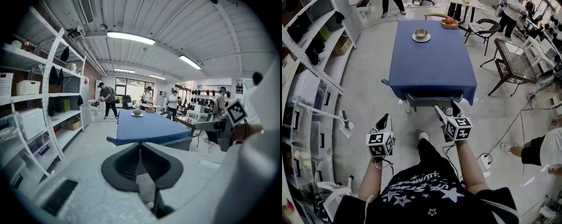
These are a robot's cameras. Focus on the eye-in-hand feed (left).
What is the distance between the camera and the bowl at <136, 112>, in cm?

79.1 cm

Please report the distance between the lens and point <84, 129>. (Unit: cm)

160.4 cm

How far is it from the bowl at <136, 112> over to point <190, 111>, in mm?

2307 mm

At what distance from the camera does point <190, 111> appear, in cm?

209.8 cm

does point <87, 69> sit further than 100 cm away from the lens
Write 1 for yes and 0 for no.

1

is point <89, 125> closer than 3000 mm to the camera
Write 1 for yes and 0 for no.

1

